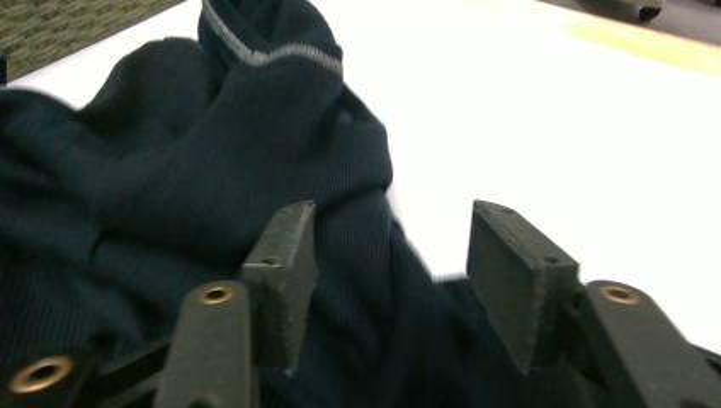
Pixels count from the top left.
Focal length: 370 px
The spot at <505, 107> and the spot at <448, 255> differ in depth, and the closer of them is the spot at <448, 255>.
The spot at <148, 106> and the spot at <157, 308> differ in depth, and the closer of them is the spot at <157, 308>.
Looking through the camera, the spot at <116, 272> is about 0.167 m away.
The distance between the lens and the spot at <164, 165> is 0.176 m.
